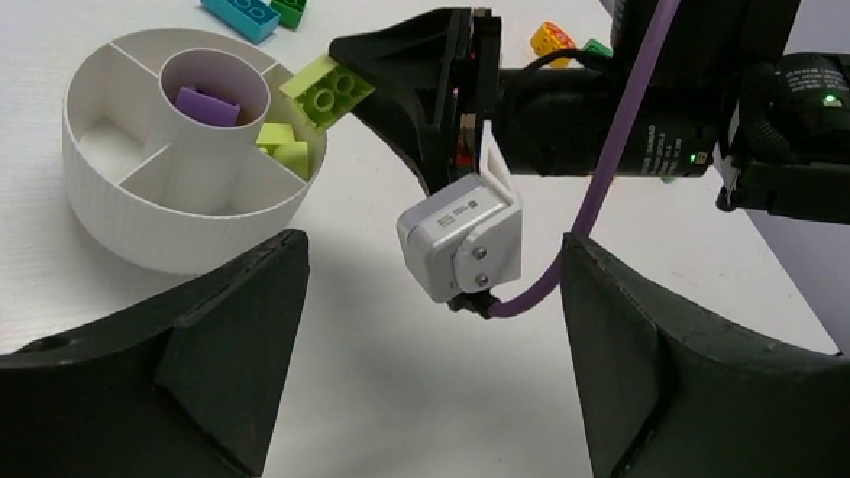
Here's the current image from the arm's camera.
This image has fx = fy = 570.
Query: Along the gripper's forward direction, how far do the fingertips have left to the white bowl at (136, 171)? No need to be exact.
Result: Estimated 11 centimeters.
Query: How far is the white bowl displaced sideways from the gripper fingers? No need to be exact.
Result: From here, 17 centimeters to the left.
